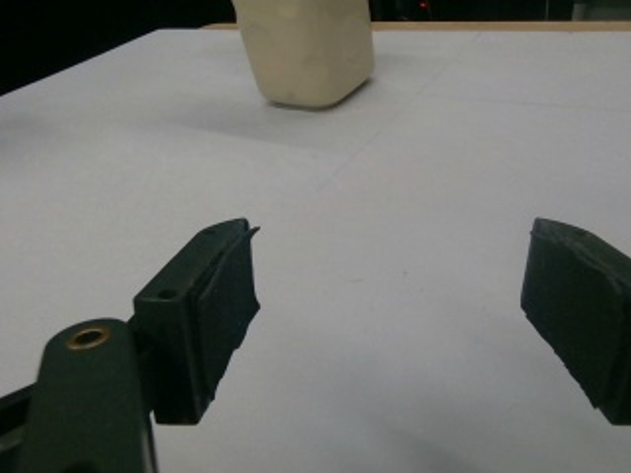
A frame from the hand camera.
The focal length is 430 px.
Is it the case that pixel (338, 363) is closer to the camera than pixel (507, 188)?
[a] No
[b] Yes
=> [b] Yes
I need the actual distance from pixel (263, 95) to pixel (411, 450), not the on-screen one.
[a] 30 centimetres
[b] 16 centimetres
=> [a] 30 centimetres
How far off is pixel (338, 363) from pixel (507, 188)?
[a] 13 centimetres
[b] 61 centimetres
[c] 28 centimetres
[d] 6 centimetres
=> [a] 13 centimetres
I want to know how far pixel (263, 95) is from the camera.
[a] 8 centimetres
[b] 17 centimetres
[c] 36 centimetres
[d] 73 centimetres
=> [c] 36 centimetres
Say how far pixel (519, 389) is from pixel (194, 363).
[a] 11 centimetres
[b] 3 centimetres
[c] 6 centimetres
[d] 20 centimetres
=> [a] 11 centimetres
